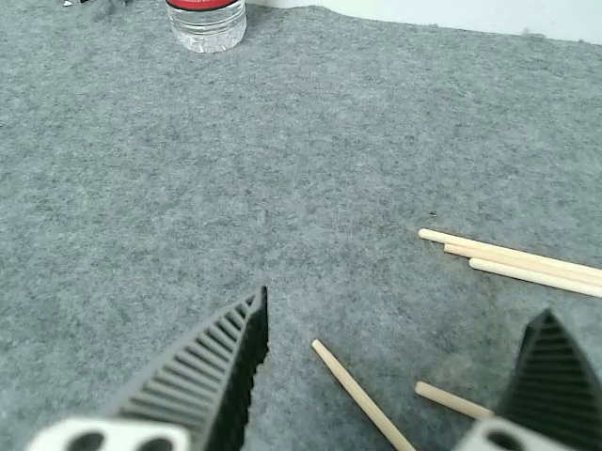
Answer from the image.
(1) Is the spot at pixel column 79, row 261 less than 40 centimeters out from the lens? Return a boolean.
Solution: true
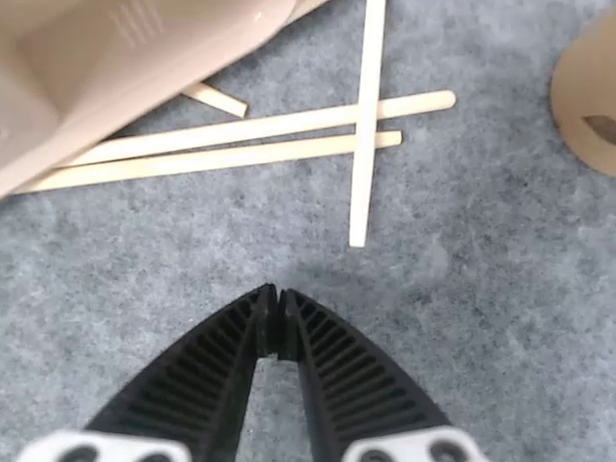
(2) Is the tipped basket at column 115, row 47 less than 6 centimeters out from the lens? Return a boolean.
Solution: false
